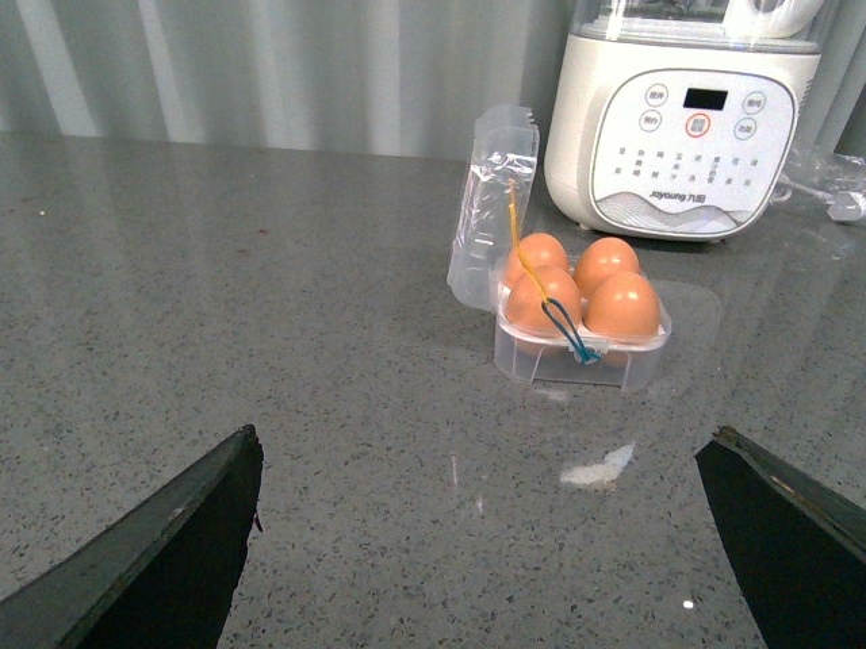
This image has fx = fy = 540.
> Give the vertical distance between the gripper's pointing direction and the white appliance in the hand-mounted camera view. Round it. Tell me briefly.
2 cm up in the wrist view.
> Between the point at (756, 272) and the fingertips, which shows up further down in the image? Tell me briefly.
In the image, the fingertips appear further down.
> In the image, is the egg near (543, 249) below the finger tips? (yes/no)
No.
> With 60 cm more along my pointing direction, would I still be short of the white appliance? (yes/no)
No
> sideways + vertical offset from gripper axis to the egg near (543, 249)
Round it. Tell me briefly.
You'd move 6 cm right and 5 cm down.
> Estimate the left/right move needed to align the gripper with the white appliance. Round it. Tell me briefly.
I'd say 18 cm right.
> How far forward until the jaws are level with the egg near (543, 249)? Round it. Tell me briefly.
23 cm in the pointing direction.
